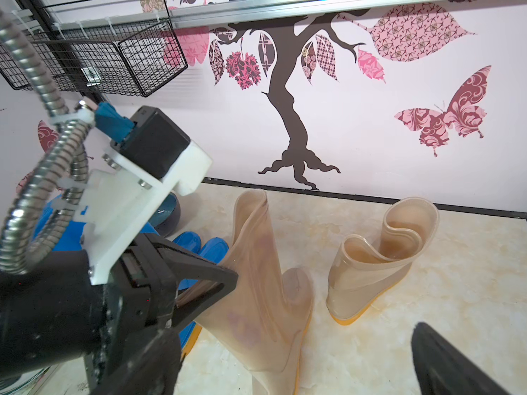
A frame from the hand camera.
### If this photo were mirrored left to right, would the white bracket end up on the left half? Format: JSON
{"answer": "no"}

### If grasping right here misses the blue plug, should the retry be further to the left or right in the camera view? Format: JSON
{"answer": "left"}

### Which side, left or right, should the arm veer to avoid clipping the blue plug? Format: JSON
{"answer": "right"}

